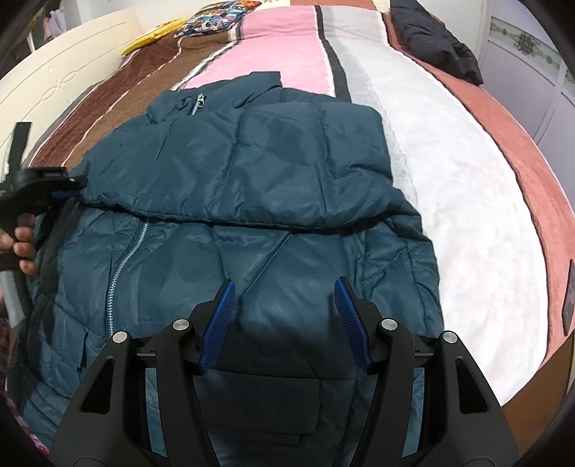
Q1. The point at (334, 154) — depth in inches?
A1. About 6.6 inches.

Q2. Where in the image can you see a striped bed?
A2. (467, 200)

